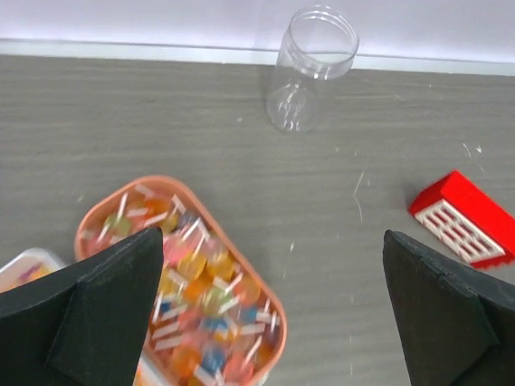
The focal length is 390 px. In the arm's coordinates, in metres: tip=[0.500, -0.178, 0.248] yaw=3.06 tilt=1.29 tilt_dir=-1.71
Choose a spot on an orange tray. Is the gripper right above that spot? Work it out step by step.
Orange tray: at (159, 183)
Going straight down, the gripper lands at: (229, 308)
Offset right in the image ≈ -0.065 m
Offset up in the image ≈ 0.100 m
Image right, in the arm's axes = (cos(yaw), sin(yaw)) = (cos(3.06), sin(3.06)) = (-0.997, 0.082)
Image up, in the arm's axes = (-sin(yaw), cos(yaw)) = (-0.082, -0.997)
Move = offset right · image right + offset up · image up = -0.065 · (-0.997, 0.082) + 0.100 · (-0.082, -0.997) = (0.057, -0.105) m
New position = tip + move = (0.500, -0.178) + (0.057, -0.105) = (0.557, -0.283) m
Distance to move = √(0.057² + (-0.105)²) = 0.119 m
Lined up (within 0.02 m)? 0.119 ≥ 0.02, so no
